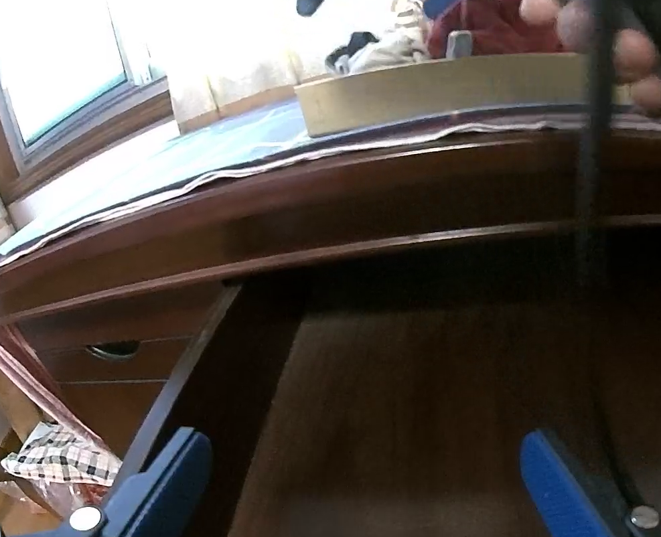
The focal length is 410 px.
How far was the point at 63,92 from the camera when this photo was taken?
0.914 metres

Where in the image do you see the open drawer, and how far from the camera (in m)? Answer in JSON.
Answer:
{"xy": [443, 431], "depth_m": 0.210}

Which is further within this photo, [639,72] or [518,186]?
[518,186]

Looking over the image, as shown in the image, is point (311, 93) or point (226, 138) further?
point (226, 138)

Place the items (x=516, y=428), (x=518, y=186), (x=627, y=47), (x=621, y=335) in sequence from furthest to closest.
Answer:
(x=621, y=335), (x=516, y=428), (x=518, y=186), (x=627, y=47)

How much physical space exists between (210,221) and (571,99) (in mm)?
200

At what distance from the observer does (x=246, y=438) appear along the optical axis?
0.224 meters

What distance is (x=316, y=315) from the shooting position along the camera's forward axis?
13.43 inches

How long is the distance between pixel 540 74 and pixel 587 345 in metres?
0.176

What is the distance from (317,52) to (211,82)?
216 millimetres

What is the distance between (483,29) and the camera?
0.185 meters

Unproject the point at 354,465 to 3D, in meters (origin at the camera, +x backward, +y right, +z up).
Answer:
(-0.206, 0.012, -0.107)

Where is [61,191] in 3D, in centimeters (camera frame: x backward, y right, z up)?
(-96.1, -75.5, 23.6)

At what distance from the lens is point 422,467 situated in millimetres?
193

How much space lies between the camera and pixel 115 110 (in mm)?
853

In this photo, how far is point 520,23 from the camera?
7.01 inches

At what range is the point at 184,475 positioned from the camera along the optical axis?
8.6 cm

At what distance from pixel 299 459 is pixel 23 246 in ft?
0.853
